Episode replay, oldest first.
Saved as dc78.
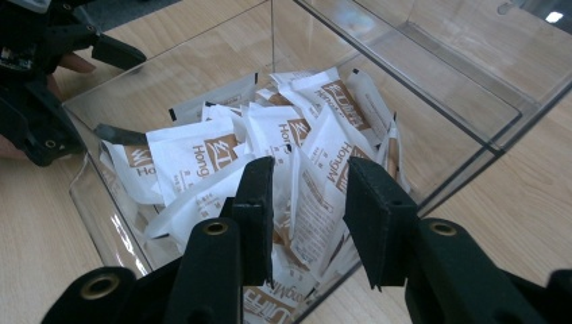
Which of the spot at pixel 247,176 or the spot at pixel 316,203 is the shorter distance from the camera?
the spot at pixel 247,176
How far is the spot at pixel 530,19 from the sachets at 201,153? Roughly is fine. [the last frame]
34cm
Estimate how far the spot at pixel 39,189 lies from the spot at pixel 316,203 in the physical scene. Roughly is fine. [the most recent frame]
22cm
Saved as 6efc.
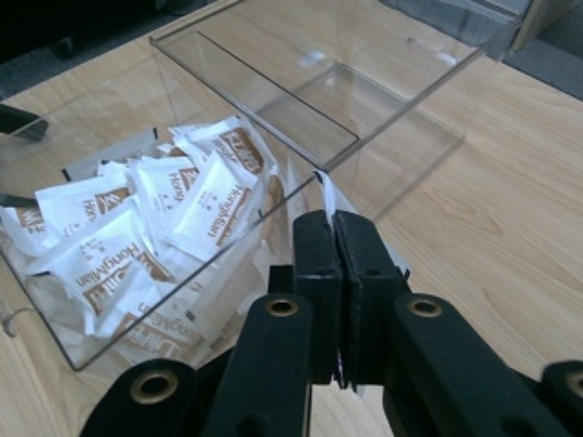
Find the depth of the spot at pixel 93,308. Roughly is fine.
20cm
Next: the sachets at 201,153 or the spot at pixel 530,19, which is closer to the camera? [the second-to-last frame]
the sachets at 201,153
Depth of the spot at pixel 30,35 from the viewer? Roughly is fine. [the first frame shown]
18cm
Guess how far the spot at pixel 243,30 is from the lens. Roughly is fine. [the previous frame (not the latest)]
20cm
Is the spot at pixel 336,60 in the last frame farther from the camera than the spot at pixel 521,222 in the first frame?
yes
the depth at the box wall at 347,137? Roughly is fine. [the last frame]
20cm
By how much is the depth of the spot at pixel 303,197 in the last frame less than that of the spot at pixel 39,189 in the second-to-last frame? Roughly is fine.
3cm
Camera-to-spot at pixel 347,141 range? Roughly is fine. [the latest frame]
20cm
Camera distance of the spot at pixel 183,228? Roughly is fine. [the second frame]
23cm
